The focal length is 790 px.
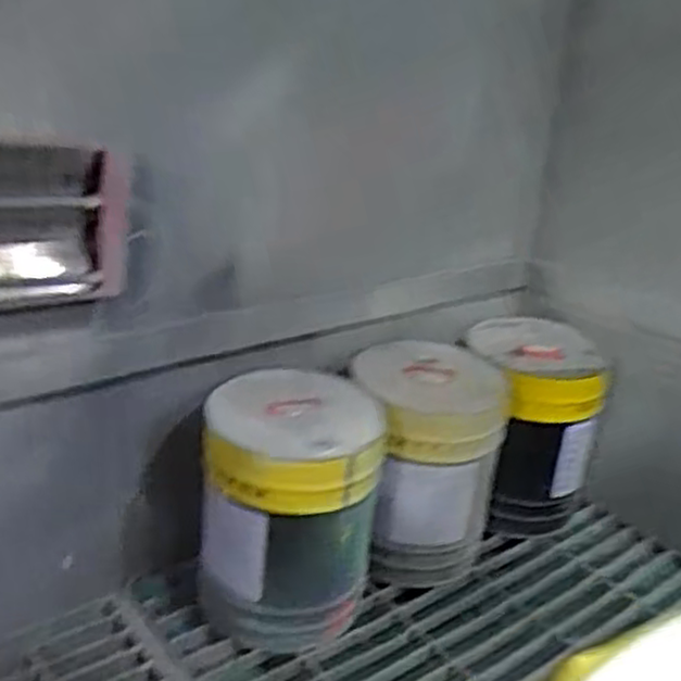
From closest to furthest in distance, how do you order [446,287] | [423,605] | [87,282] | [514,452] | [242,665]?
[87,282], [242,665], [423,605], [446,287], [514,452]

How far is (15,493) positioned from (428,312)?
0.78 m

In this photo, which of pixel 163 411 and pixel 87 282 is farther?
pixel 163 411

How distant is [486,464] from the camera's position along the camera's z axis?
4.313 ft

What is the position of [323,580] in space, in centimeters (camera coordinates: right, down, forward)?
(-2.5, 35.0, 114.8)

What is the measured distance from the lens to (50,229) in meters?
0.92

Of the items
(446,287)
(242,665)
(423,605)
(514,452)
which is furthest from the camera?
(514,452)

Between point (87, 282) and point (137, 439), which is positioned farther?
point (137, 439)

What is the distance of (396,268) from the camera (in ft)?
4.46

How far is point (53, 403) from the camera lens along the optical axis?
1067mm

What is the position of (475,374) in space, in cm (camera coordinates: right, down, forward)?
(22.1, 5.5, 129.5)

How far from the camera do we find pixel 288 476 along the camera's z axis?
103.7 cm

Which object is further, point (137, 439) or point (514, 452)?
point (514, 452)

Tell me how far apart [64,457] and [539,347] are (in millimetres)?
882

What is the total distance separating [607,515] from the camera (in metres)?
1.58

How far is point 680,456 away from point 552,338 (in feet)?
1.09

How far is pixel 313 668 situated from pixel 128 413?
47.0 centimetres

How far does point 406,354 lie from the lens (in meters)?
1.37

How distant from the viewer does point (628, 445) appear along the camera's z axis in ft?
5.22

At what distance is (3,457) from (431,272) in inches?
31.41

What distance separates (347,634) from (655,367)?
30.79 inches

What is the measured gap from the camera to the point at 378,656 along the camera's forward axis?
3.982 feet

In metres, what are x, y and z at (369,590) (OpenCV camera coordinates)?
(0.050, 0.423, 1.332)
